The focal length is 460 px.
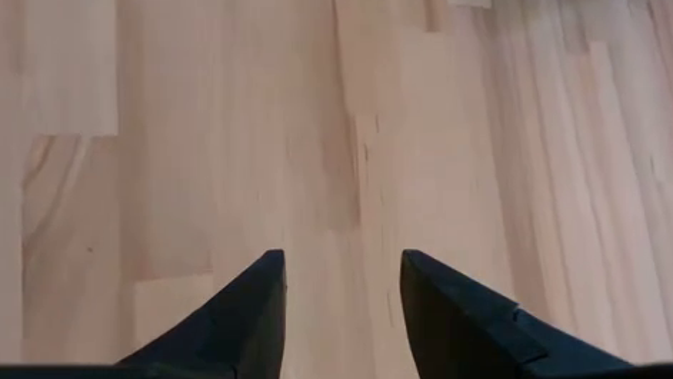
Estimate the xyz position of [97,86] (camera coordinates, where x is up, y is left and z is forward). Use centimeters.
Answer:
(5.6, 12.9, 24.1)

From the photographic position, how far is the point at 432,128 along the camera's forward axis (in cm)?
32.3

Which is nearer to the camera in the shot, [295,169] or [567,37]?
[295,169]

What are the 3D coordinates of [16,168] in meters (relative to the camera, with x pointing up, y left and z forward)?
(0.011, 0.159, 0.218)

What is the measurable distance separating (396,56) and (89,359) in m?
0.260

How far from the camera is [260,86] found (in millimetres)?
278

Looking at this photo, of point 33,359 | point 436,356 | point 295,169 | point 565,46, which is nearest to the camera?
point 436,356

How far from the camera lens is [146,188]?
24.1 cm

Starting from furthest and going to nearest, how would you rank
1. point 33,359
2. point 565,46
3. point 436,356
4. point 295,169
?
point 565,46 > point 295,169 > point 33,359 > point 436,356

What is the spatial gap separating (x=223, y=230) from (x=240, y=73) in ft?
0.312

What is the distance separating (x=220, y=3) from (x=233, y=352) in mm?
264

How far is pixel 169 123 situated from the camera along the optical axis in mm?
253

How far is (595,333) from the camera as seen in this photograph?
34.5 cm

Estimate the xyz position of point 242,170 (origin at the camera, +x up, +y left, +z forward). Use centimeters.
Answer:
(1.1, 5.5, 26.4)

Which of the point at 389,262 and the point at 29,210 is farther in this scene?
the point at 389,262

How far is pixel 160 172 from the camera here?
9.67 inches

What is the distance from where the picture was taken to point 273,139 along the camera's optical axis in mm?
275

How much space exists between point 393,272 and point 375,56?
0.473 feet

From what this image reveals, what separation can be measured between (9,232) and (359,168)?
7.62 inches

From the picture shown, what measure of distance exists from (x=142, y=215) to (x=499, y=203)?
23.7cm

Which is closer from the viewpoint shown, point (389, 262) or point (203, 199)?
point (203, 199)

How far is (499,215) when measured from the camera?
332 millimetres

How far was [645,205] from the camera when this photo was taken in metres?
0.392
